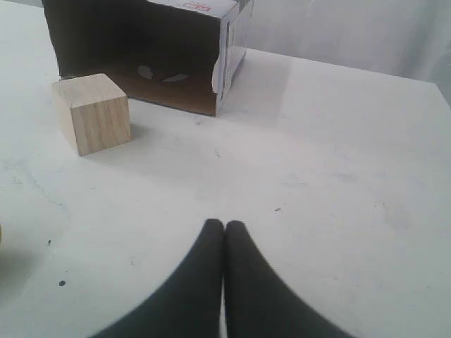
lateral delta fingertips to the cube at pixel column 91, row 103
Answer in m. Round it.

Should be 0.13 meters to the left.

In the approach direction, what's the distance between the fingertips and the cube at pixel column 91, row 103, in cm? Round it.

Roughly 25 centimeters ahead of the tips.

